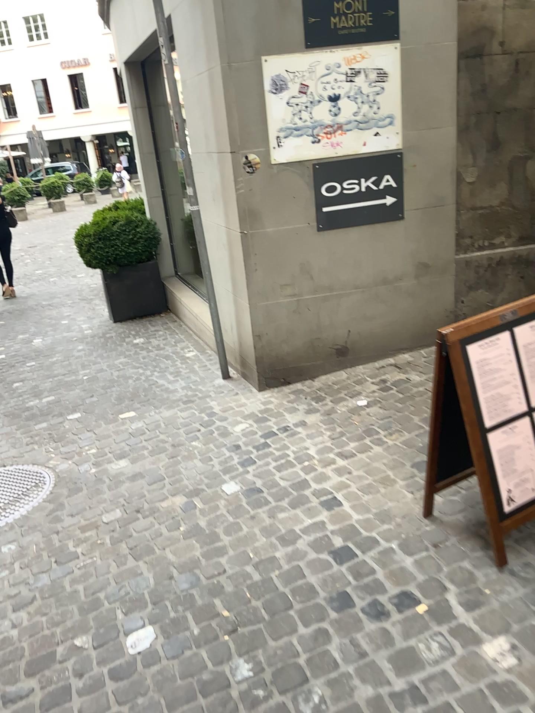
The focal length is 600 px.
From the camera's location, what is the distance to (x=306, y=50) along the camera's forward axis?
11.0 ft

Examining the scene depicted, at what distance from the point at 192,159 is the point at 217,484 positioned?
2.41 meters

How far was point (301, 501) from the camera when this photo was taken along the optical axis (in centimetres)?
266

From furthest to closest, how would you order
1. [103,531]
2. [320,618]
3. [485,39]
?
[485,39] → [103,531] → [320,618]

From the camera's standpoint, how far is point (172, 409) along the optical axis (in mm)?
3918

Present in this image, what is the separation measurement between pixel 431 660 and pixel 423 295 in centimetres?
258

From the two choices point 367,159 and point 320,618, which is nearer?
point 320,618

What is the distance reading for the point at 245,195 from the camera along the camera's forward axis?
356 cm

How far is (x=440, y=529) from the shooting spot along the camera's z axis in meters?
2.31

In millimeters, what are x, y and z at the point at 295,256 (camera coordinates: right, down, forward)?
(182, -577, 3721)

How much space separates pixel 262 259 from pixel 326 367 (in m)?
0.86

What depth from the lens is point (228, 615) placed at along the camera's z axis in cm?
206

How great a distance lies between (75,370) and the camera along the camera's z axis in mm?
4992

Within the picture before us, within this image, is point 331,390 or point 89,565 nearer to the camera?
point 89,565

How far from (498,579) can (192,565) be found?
1131 millimetres

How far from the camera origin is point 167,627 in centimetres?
206

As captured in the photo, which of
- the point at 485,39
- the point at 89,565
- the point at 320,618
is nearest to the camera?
the point at 320,618

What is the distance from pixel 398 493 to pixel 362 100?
225cm

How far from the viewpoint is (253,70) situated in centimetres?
332

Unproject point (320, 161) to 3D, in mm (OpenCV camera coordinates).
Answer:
(323, -1115, 3551)

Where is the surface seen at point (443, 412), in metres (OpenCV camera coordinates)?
(0.65, 0.23, 2.19)

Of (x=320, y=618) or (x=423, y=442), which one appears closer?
(x=320, y=618)

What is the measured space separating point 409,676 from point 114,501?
5.55ft
